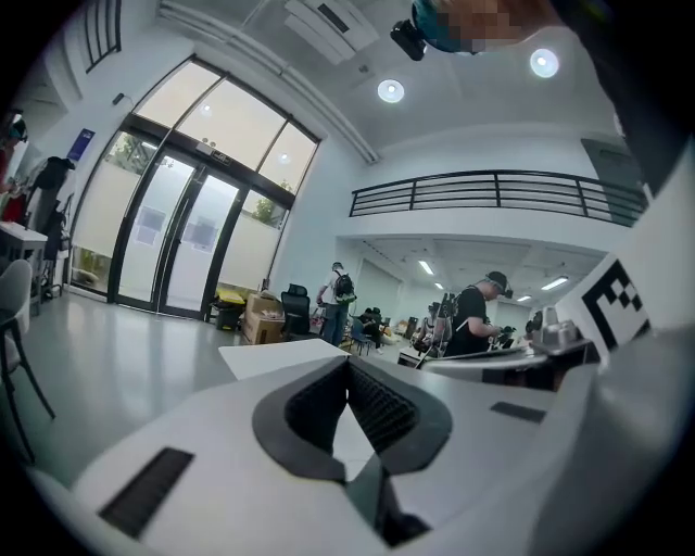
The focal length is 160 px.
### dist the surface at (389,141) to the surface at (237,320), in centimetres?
514.5

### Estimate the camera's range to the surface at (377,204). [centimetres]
346.8

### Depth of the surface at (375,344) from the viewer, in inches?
181.1

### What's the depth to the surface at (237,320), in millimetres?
2370

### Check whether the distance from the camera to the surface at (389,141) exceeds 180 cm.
Yes.

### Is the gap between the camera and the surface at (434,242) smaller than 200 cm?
No.

